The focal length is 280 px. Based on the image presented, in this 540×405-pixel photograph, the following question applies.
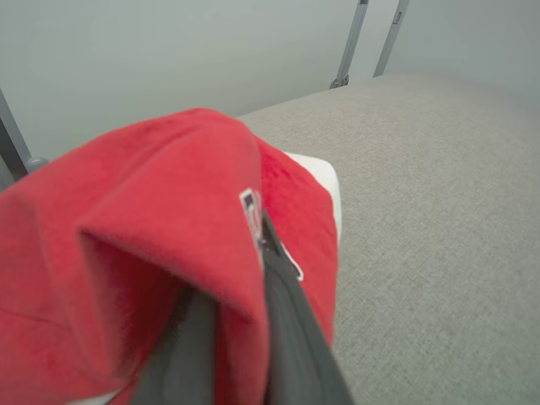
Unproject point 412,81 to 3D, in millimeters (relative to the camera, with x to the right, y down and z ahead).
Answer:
(325, -278, 652)

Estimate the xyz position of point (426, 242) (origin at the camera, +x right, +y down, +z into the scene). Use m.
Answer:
(0.138, 0.035, 0.256)

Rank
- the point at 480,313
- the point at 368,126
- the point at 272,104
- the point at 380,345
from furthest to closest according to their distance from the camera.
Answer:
1. the point at 272,104
2. the point at 368,126
3. the point at 480,313
4. the point at 380,345

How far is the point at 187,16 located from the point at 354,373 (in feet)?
2.147

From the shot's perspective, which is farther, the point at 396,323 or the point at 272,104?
the point at 272,104

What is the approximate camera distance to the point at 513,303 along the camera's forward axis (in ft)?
0.729

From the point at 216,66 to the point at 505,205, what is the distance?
0.626 metres

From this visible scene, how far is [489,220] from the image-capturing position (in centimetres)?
29.4

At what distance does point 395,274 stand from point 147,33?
582mm

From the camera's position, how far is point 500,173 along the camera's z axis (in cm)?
37.5

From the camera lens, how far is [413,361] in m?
0.178

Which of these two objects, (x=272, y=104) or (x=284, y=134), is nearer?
(x=284, y=134)

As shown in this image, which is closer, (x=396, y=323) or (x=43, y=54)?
(x=396, y=323)

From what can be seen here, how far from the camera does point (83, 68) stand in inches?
17.88

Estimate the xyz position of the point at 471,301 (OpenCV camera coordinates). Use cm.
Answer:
(15.1, 7.4, 21.7)

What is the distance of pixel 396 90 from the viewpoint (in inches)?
23.30

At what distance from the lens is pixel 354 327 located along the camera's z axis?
18.9 centimetres

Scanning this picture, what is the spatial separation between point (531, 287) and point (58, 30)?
0.675 m

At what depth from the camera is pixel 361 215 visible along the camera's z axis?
27.0cm

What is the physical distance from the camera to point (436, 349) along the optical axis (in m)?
0.186

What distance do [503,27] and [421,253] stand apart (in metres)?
0.840

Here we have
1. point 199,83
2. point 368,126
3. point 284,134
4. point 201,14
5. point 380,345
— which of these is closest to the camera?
point 380,345

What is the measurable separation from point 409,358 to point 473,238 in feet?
0.490
